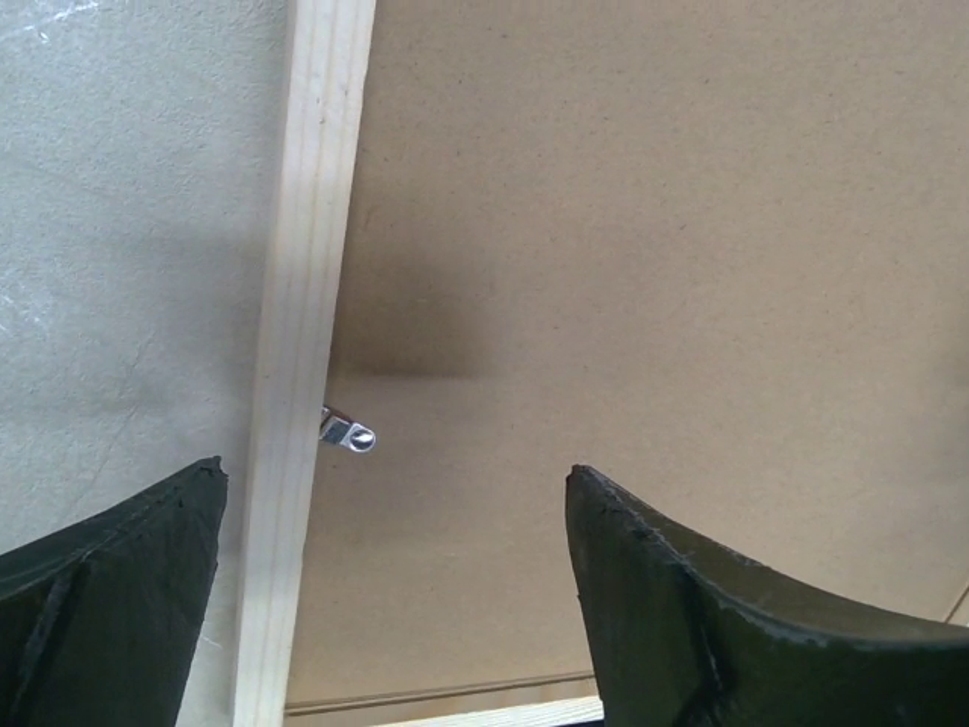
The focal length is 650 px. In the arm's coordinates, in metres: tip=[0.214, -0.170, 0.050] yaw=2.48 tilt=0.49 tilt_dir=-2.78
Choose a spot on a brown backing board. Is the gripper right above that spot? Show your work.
Brown backing board: at (686, 271)
Going straight down, the gripper lands at: (368, 410)
Error right in the image ~ 0.094 m
Error up in the image ~ 0.033 m
Image right, in the arm's axes = (cos(yaw), sin(yaw)) = (cos(2.48), sin(2.48)) = (-0.789, 0.614)
Image up, in the arm's axes = (-sin(yaw), cos(yaw)) = (-0.614, -0.789)
Move = error right * image right + error up * image up = 0.094 * (-0.789, 0.614) + 0.033 * (-0.614, -0.789) = (-0.094, 0.032) m
Goal = tip + move = (0.214, -0.170) + (-0.094, 0.032) = (0.120, -0.138) m
Distance to move = sqrt((-0.094)**2 + 0.032**2) = 0.099 m
Lined up (within 0.02 m)? 0.099 >= 0.02, so no
